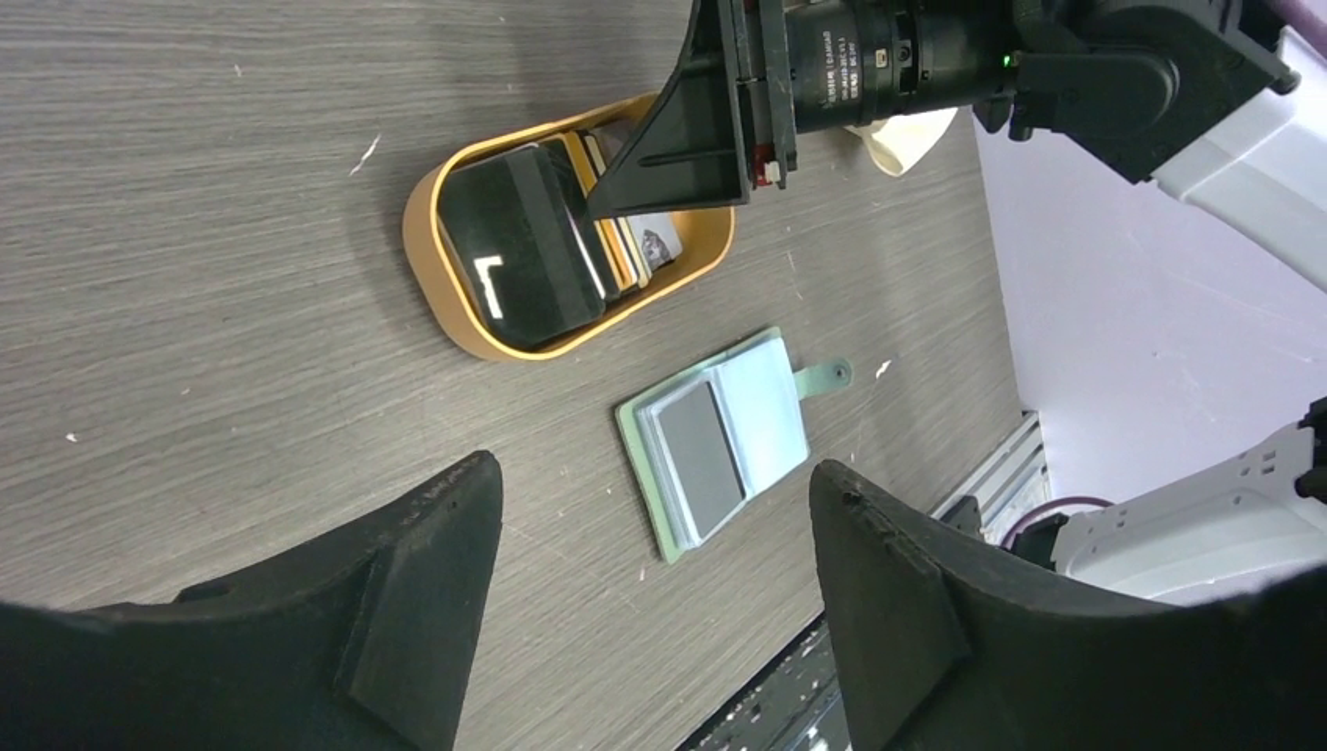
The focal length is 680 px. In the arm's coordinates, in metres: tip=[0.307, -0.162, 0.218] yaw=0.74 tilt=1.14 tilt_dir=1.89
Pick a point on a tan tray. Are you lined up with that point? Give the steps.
Tan tray: pixel (706, 226)
Spot straight below the gripper: (356, 456)
Gap right in the picture ≈ 0.187 m
Gap up in the picture ≈ 0.138 m
Picture right, in the arm's axes = (cos(yaw), sin(yaw)) = (cos(0.74), sin(0.74)) = (0.738, 0.674)
Picture up, in the arm's axes = (-sin(yaw), cos(yaw)) = (-0.674, 0.738)
Move = gap right · picture right + gap up · picture up = 0.187 · (0.738, 0.674) + 0.138 · (-0.674, 0.738) = (0.045, 0.228) m
Target = tip + move = (0.307, -0.162) + (0.045, 0.228) = (0.352, 0.066) m
Distance to move = √(0.045² + 0.228²) = 0.232 m
Lined up (within 0.02 m)? 0.232 ≥ 0.02, so no
